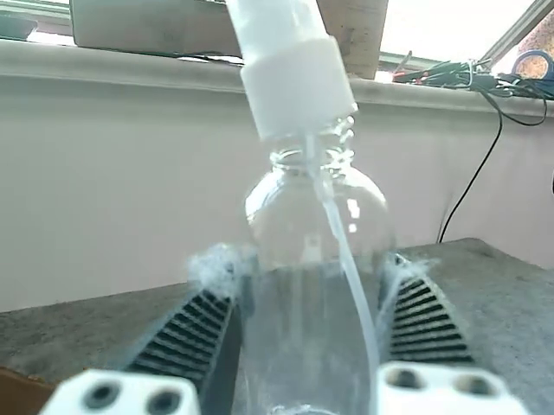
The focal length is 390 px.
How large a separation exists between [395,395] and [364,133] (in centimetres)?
51.6

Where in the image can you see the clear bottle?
(303, 258)

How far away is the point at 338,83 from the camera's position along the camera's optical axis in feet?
0.32

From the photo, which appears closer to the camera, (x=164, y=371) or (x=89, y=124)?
(x=164, y=371)

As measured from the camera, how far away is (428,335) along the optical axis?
0.288 ft

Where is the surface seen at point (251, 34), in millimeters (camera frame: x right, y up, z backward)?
(-6, 43, -98)

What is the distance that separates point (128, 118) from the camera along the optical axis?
0.41 meters

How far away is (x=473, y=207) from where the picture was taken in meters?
0.71

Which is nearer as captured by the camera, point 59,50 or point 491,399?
point 491,399

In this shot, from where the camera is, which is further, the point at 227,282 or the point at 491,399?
the point at 227,282

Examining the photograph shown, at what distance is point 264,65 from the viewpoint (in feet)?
0.32

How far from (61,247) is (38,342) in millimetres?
97

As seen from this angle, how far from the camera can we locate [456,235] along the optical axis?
70.8cm

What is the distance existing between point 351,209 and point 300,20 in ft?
0.16

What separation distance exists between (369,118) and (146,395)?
527 mm

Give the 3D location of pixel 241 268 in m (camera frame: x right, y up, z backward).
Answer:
(-0.011, -0.018, -0.115)

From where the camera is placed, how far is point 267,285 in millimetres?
111

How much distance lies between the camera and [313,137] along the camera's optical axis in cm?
9.8
